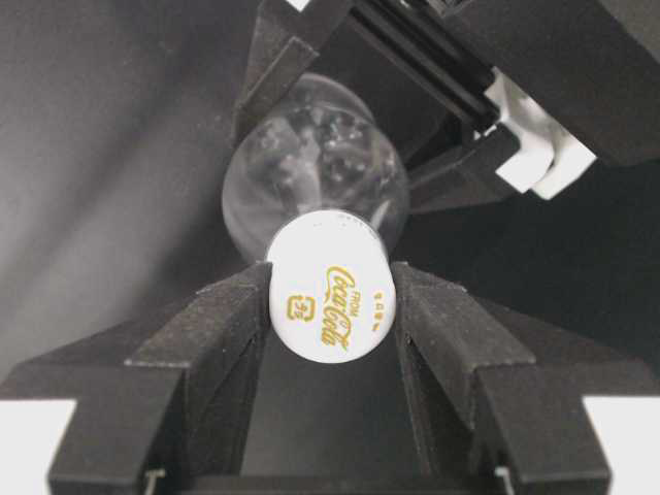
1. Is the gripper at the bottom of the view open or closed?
Its jaws look closed around the white cap.
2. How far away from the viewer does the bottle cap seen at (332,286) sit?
~15.5 cm.
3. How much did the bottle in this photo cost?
I can't tell the bottle's price from a photo.
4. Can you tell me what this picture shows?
Dark gripper jaws are on either side of the white cap of a clear bottle, with gold lettering on the cap and more dark machinery with white parts behind it.
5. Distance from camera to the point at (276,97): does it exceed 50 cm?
No.
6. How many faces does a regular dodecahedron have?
Twelve faces.
